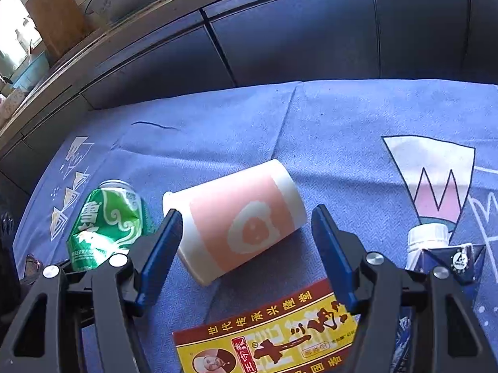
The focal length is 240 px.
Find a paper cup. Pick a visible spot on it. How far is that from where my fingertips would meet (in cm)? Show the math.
Where the fingertips would meet: at (247, 218), depth ≈ 12.9 cm
Paper cup: at (235, 216), depth ≈ 14.4 cm
Ahead = object depth − fingertip depth = 14.4 − 12.9 = 1.5 cm
Right of the fingertips ≈ -0.7 cm
Down from the fingertips ≈ 0.3 cm
Distance = √(ahead² + right² + down²) = √(1.5² + (-0.7)² + 0.3²) = 1.7 cm
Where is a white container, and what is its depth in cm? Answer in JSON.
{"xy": [427, 236], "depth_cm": 10.2}
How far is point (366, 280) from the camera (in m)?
0.07
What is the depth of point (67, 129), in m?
0.59
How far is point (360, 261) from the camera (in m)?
0.07
